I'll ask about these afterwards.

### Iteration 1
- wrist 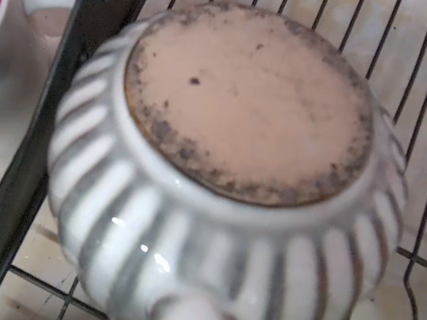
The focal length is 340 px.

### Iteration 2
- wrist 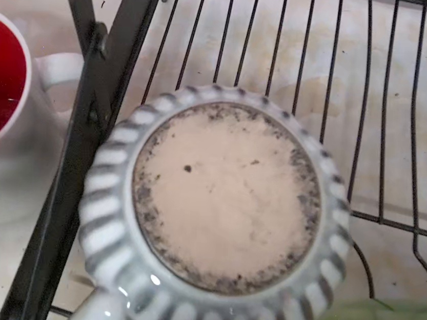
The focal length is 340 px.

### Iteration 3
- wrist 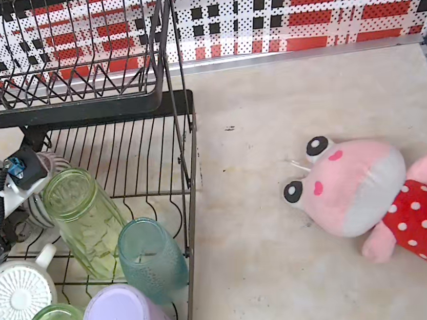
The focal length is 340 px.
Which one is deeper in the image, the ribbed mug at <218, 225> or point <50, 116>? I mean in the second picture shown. Point <50, 116>
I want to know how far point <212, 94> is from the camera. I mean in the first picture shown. About 3.2 in
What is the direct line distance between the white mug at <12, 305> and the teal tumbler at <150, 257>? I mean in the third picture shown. About 6.6 in
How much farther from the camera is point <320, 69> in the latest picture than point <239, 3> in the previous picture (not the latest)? 15.8 in
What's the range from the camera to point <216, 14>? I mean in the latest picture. About 26.9 in
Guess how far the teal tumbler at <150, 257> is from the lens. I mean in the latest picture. About 13.4 in
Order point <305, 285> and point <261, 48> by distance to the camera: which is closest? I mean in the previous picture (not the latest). Point <305, 285>
